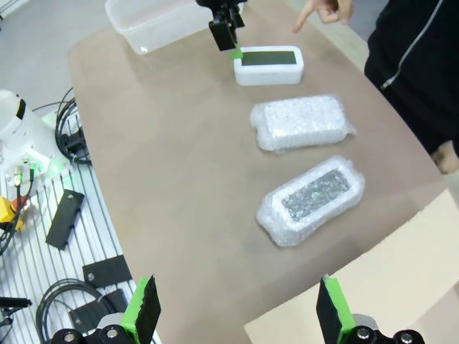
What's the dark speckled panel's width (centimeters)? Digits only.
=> 3.9
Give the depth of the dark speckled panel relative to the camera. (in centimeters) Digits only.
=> 42.2
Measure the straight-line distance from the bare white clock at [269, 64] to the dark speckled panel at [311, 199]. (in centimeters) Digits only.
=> 28.4
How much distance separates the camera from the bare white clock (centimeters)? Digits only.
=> 52.1
